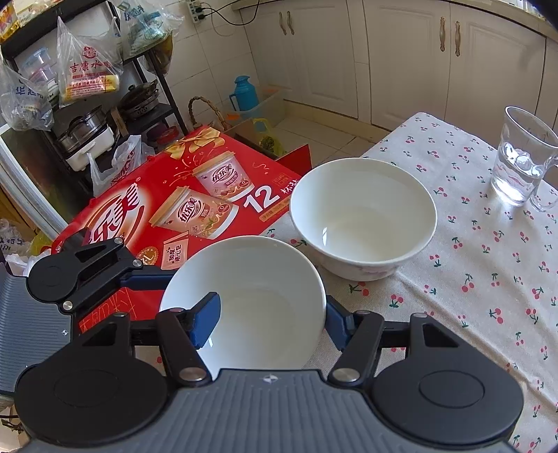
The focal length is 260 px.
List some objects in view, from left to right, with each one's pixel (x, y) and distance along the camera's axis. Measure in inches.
1. metal cooking pot: [80, 129]; 30.2 in
2. white plastic bag: [128, 156]; 31.2 in
3. metal cooking pot: [136, 95]; 38.4 in
4. metal cooking pot: [150, 103]; 41.0 in
5. black metal shelf: [162, 110]; 41.1 in
6. red cardboard box: [209, 186]; 14.5 in
7. blue thermos jug: [244, 93]; 51.5 in
8. clear plastic bin: [271, 107]; 55.9 in
9. white cabinet: [304, 47]; 42.8 in
10. white cabinet: [409, 40]; 26.7 in

